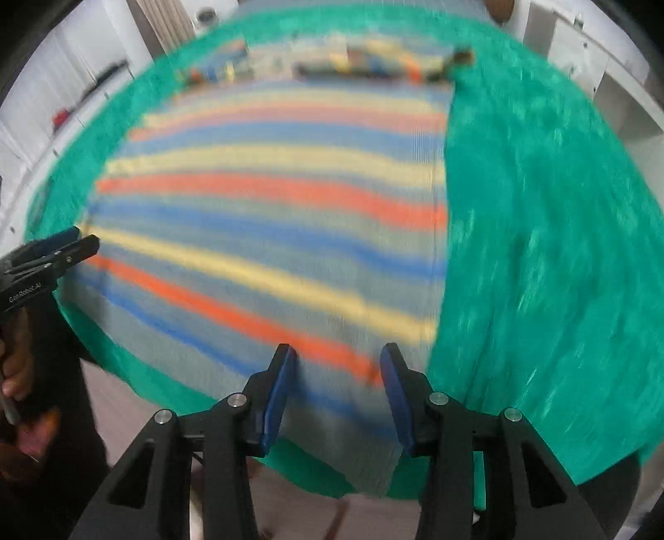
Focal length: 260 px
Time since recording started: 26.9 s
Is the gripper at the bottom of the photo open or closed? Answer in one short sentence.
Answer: The gripper is open.
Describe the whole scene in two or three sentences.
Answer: A piece of fabric with blue, orange, yellow and grey stripes lies spread out on a larger green cloth. Two black gripper fingers reach in from the bottom, and part of another black device is at the left edge near a person's hand. White furniture or fittings can be seen in the background.
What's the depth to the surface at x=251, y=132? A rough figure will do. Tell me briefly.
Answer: 7 in.
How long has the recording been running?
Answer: 26.9 seconds
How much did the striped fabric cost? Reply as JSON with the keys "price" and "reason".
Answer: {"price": null, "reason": "The photo doesn't show what the fabric cost."}
